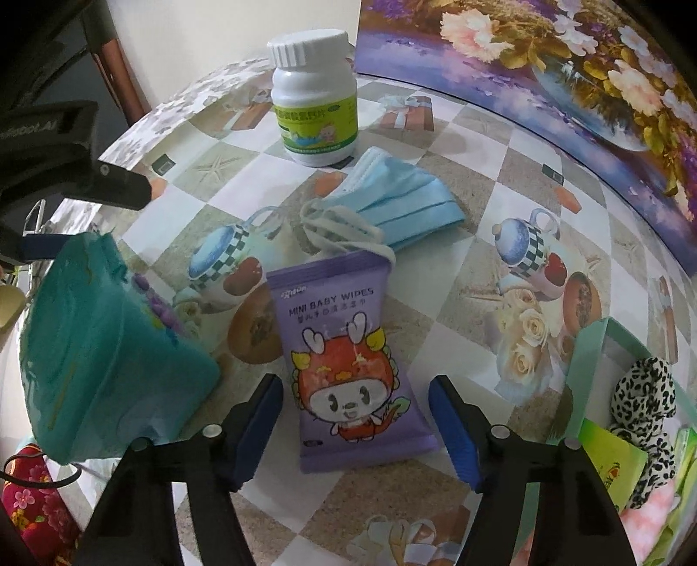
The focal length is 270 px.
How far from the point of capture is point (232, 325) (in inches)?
5.53

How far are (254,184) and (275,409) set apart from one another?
0.539 ft

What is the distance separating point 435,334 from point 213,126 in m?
0.296

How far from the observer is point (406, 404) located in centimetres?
11.2

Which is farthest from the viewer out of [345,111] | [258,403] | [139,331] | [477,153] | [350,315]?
[477,153]

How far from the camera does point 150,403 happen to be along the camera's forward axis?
0.079 m

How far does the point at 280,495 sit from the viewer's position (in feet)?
0.348

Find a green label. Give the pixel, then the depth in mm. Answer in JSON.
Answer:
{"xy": [317, 129], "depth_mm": 150}

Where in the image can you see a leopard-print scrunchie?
(644, 400)

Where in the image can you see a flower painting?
[566,56]

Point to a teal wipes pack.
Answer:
(104, 361)

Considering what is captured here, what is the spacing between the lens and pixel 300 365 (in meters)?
0.111

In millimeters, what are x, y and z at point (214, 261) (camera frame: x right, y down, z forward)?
(-91, -29, 157)

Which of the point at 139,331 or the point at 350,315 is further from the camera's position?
the point at 350,315

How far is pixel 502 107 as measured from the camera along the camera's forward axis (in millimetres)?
216

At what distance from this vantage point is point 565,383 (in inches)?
4.60

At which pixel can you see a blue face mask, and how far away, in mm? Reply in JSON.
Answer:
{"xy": [392, 202], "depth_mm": 142}

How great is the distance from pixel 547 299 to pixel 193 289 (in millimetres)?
227

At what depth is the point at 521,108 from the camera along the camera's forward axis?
20.2cm

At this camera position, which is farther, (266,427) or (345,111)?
(345,111)

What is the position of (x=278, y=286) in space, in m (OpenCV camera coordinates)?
(-0.035, -0.010, 0.121)

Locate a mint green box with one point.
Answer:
[588, 361]

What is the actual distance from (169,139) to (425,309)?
29.6 centimetres
